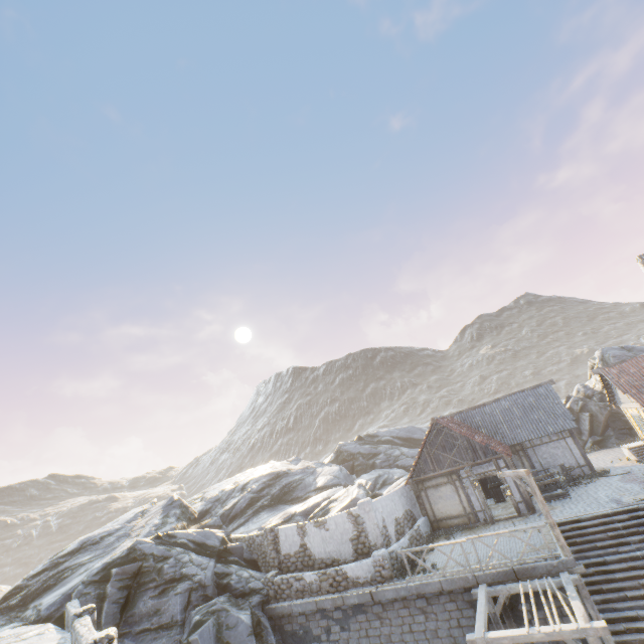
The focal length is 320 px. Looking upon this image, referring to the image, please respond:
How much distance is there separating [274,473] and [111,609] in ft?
55.4

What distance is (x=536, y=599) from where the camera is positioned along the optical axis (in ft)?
38.3

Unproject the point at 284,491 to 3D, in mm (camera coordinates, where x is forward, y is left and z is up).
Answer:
(29000, 3398, -15270)

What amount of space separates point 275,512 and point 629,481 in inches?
894

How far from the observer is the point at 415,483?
19.8 m

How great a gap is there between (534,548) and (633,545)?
4.57 metres

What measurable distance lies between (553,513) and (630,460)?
9.36m

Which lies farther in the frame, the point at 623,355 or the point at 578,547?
the point at 623,355

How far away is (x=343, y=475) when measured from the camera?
30734 mm

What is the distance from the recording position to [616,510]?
14.1m

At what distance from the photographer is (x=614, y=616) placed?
11367 millimetres

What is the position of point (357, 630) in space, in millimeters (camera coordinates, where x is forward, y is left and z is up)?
(14023, -1556, -13432)

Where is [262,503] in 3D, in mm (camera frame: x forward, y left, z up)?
(27094, 5038, -15283)

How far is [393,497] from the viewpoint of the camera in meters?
18.3

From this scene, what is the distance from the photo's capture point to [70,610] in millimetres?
14539

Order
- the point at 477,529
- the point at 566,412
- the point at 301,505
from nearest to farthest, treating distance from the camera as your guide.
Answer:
the point at 477,529
the point at 566,412
the point at 301,505

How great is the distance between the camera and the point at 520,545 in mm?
13742

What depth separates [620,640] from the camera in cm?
1084

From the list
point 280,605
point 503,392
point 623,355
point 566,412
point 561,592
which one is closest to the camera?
point 561,592

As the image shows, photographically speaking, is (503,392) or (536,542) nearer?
(536,542)

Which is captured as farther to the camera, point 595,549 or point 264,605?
point 264,605

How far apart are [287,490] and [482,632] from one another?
72.8 feet

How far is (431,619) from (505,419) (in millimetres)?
14492
